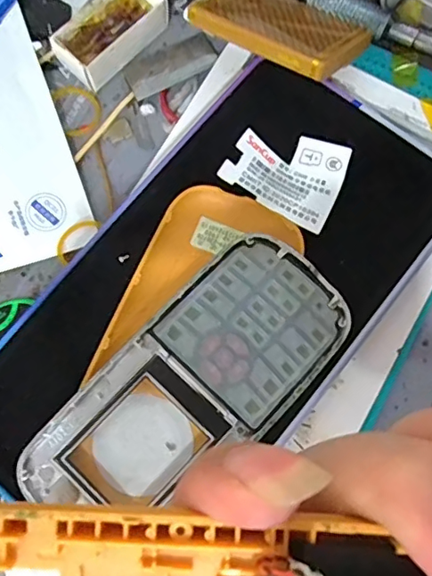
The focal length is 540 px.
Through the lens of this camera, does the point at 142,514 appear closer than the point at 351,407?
Yes

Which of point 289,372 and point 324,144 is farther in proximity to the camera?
point 324,144

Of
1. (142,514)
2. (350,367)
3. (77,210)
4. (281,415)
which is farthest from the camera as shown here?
(77,210)

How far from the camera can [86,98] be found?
9.35 inches

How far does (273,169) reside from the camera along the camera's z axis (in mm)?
207

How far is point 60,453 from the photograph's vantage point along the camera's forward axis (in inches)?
6.84

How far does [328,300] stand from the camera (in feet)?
0.61

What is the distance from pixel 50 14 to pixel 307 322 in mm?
174

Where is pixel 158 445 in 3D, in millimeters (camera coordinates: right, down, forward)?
(-20, 54, 183)

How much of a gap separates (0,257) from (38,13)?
0.11 metres

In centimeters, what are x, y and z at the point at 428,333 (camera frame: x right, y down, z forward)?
(8.2, 1.7, 20.6)

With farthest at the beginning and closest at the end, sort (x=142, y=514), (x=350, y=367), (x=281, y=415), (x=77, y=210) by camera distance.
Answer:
(x=77, y=210)
(x=350, y=367)
(x=281, y=415)
(x=142, y=514)

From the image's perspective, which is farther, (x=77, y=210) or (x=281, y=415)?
(x=77, y=210)

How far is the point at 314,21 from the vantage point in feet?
0.75

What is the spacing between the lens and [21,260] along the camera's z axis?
0.21m

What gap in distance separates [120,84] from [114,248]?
0.259 ft

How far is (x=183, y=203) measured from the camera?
0.659 ft

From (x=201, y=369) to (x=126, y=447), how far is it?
37mm

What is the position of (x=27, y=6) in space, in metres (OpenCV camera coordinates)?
(-0.081, -0.120, 0.237)

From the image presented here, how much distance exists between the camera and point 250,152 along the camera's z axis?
205 mm

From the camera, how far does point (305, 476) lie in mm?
76

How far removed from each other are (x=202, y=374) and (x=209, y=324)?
0.68 inches
